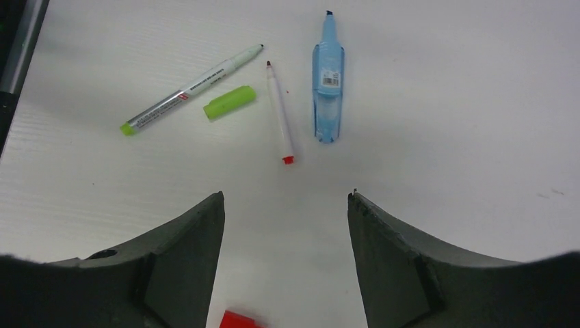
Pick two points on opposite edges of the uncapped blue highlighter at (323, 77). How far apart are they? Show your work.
True span: about 2.5 cm
Opposite edges: (312, 77), (343, 77)
Span in pixels = 343 - 312 = 31 px
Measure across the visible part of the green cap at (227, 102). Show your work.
True span: about 4.2 cm
Opposite edges: (205, 113), (254, 90)
Span in pixels = sqrt((254 - 205)^2 + (113 - 90)^2) = 54 px
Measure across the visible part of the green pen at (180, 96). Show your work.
True span: about 12.8 cm
Opposite edges: (124, 132), (262, 45)
Span in pixels = sqrt((262 - 124)^2 + (132 - 45)^2) = 163 px
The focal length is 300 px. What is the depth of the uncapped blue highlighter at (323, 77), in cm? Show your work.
Distance = focal length * true span / span in pixels = 300 * 2.5 / 31 = 24.2 cm
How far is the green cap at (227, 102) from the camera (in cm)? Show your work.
Distance = focal length * true span / span in pixels = 300 * 4.2 / 54 = 23.3 cm
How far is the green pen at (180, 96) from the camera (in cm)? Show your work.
Distance = focal length * true span / span in pixels = 300 * 12.8 / 163 = 23.6 cm
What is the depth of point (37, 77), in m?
0.223
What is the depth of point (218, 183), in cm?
22.8
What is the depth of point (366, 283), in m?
0.113
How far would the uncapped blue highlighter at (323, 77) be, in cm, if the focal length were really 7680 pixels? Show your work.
Distance = focal length * true span / span in pixels = 7680 * 2.5 / 31 = 619.4 cm
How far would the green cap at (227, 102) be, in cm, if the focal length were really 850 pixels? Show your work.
Distance = focal length * true span / span in pixels = 850 * 4.2 / 54 = 66.1 cm
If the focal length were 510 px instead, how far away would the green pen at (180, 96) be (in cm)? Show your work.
Distance = focal length * true span / span in pixels = 510 * 12.8 / 163 = 40.0 cm
